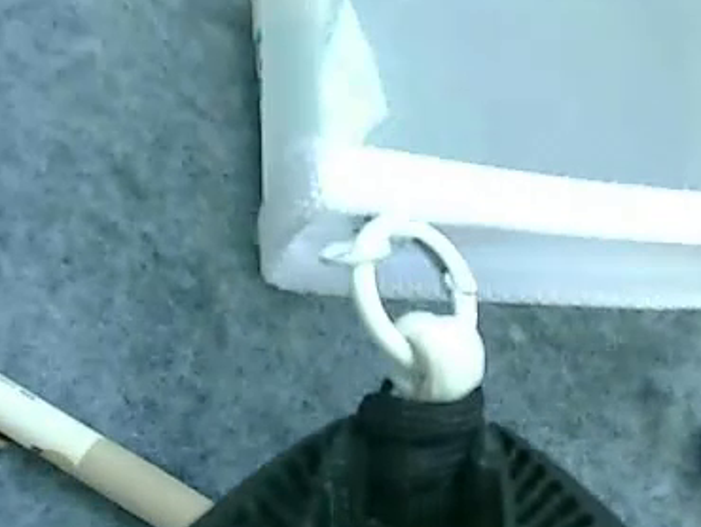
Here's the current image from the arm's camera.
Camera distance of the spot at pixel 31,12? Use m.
0.238
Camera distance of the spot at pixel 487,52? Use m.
0.219
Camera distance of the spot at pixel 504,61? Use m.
0.218
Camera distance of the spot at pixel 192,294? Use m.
0.218
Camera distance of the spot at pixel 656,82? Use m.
0.217
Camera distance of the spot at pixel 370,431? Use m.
0.115
